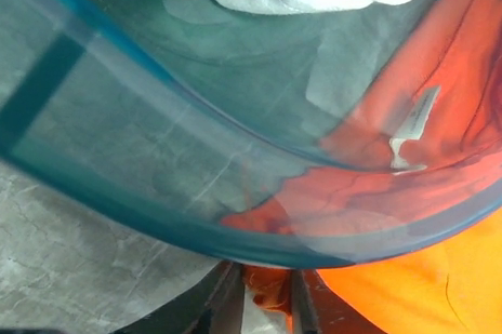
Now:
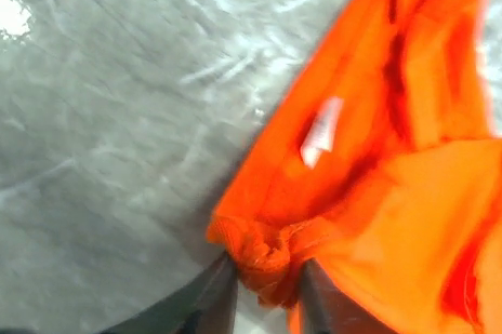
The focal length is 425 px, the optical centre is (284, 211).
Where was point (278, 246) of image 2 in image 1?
moved
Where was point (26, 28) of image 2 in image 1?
out of view
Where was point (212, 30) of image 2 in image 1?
out of view
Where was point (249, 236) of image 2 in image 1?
moved
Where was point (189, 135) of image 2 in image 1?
out of view
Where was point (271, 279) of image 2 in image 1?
moved
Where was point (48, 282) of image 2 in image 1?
out of view
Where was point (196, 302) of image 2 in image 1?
on the gripper
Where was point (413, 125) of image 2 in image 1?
out of view
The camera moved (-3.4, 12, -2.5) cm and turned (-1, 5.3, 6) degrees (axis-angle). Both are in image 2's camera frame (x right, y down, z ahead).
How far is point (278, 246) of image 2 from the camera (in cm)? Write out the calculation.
In image 1: it moved, so can't triangulate
Depth ≈ 15.8 cm
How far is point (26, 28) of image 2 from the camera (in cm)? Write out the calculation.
In image 1: out of view, so can't triangulate
Depth ≈ 12.7 cm
